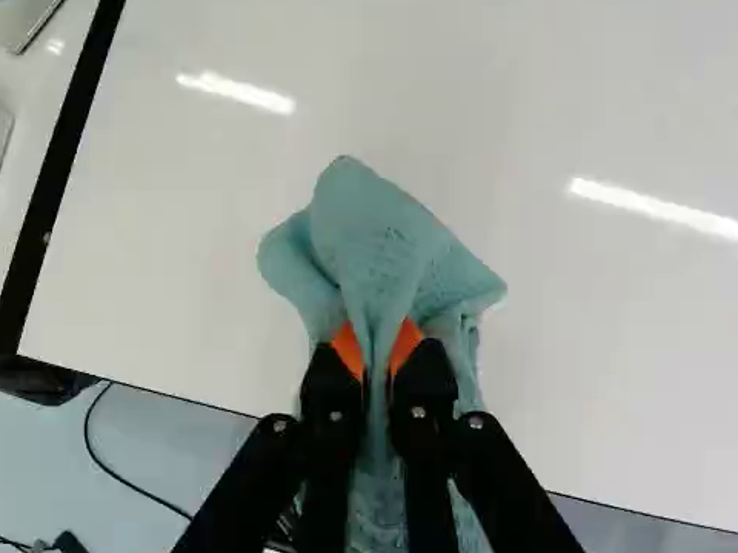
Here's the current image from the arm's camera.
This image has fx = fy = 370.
How far does the camera sit from the point at (40, 539) in inches? Answer in JSON.

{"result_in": 43}

distance camera the point at (216, 252)
Measure in inches. Answer in JSON.

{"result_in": 13}

Depth to the point at (335, 433), please. Measure in inches. Answer in JSON.

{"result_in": 5}

depth from camera for the point at (608, 418)
Measure in inches. Answer in JSON.

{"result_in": 13}

The point at (282, 260) closer than the point at (97, 19)? Answer in JSON.

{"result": true}

From the camera, how far is the point at (212, 163) in inches? Answer in JSON.

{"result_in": 13}

